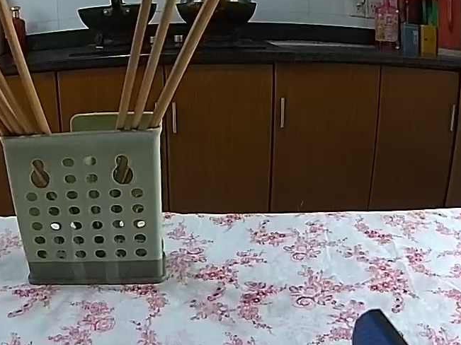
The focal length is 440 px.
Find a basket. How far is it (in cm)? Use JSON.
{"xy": [88, 228], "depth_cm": 36.8}
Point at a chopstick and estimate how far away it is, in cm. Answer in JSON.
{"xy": [131, 66], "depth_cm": 29.2}
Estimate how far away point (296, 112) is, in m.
1.485
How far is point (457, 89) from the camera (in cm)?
142.7
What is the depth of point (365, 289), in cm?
36.4
